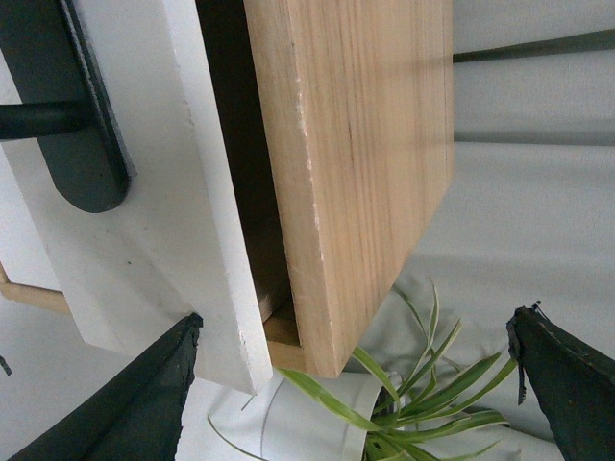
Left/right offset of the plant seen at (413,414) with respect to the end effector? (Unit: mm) right by 119 mm
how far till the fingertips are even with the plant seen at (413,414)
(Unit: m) 0.214 m
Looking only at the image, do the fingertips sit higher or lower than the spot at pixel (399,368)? higher
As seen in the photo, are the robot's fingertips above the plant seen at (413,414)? yes
